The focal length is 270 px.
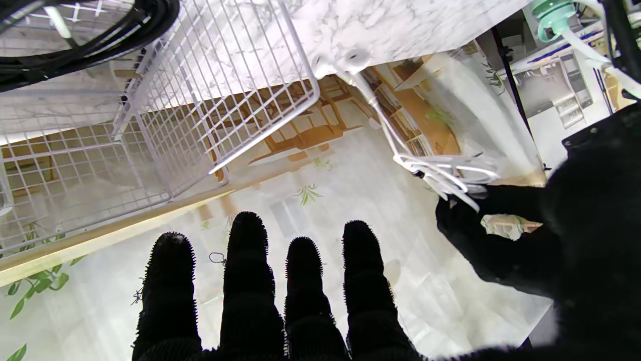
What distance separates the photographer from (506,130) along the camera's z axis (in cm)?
119.1

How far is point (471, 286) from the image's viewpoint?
88.6 centimetres

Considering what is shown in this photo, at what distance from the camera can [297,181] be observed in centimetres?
77.2

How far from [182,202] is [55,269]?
0.53 metres

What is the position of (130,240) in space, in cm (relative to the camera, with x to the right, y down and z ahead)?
(-40.0, 12.5, 59.4)

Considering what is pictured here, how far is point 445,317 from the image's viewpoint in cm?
80.6

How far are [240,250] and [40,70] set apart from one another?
207 mm

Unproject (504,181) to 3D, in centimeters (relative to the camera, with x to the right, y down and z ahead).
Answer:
(83.2, -0.7, 118.9)

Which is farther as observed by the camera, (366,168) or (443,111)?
(443,111)

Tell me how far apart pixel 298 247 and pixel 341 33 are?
433 millimetres

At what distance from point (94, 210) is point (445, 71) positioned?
1359 mm

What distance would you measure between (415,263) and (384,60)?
1.906ft

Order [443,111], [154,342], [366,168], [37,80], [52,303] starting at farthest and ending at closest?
[443,111]
[366,168]
[52,303]
[37,80]
[154,342]

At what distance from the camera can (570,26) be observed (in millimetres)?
697

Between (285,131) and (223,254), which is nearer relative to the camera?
(223,254)

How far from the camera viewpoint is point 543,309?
1.02m

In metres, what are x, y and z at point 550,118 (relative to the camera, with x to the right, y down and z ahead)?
(2.040, -0.558, 2.328)

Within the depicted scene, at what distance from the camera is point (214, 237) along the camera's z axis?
0.65 meters

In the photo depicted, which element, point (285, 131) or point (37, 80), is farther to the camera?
point (285, 131)

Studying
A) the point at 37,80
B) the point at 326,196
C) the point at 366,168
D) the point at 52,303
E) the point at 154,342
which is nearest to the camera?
the point at 154,342

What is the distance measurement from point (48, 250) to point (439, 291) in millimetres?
898

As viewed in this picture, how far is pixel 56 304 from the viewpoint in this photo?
0.52 m

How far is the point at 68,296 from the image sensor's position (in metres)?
0.53
